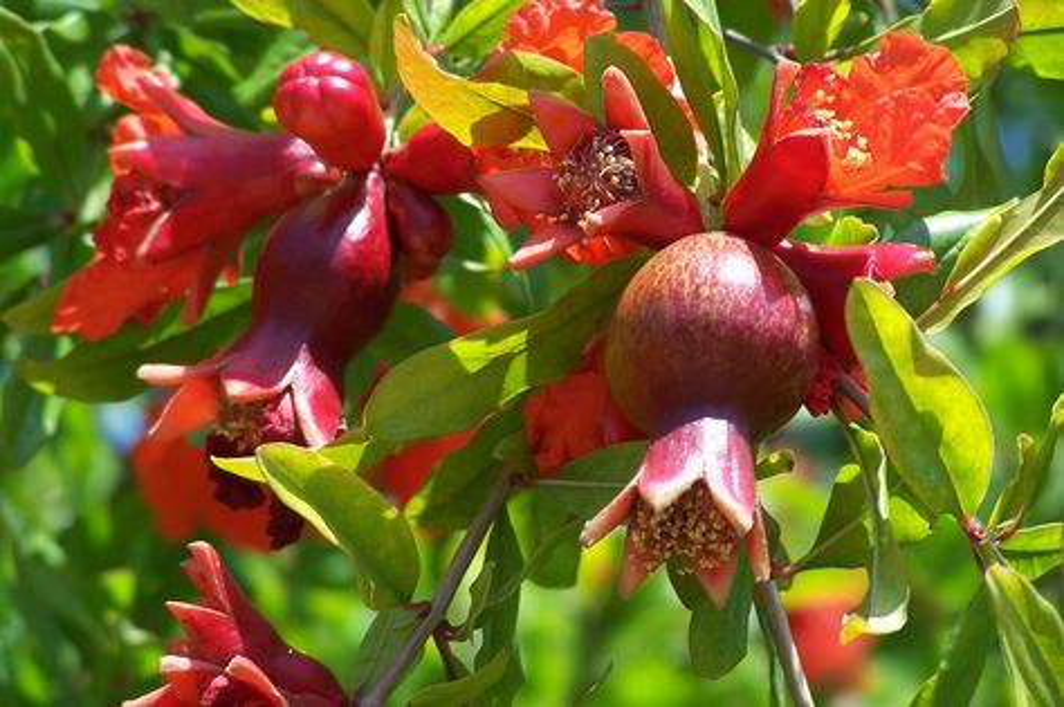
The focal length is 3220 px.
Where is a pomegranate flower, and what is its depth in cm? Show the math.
Location: (292, 333)
Opposite edges: (225, 499), (382, 180)
Size in pixels = √((382 - 225)² + (499 - 180)²) = 356 px
Actual size ≈ 6.0 cm
Distance from the camera = focal length × actual size / size in pixels = 3220 × 6.0 / 356 = 54.3 cm
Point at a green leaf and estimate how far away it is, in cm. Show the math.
Location: (492, 362)
Opposite edges: (369, 432), (643, 261)
Size in pixels = √((643 - 369)² + (432 - 261)²) = 323 px
Actual size ≈ 5.1 cm
Distance from the camera = focal length × actual size / size in pixels = 3220 × 5.1 / 323 = 50.8 cm
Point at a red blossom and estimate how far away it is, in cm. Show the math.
Location: (176, 200)
Opposite edges: (97, 337), (221, 124)
Size in pixels = √((221 - 97)² + (337 - 124)²) = 246 px
Actual size ≈ 4.3 cm
Distance from the camera = focal length × actual size / size in pixels = 3220 × 4.3 / 246 = 56.3 cm
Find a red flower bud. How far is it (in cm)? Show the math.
Location: (333, 108)
Opposite edges: (295, 63), (373, 162)
Size in pixels = √((373 - 295)² + (162 - 63)²) = 126 px
Actual size ≈ 2.1 cm
Distance from the camera = focal length × actual size / size in pixels = 3220 × 2.1 / 126 = 53.7 cm
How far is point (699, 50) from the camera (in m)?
0.51
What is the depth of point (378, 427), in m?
0.50
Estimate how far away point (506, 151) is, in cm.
52.9
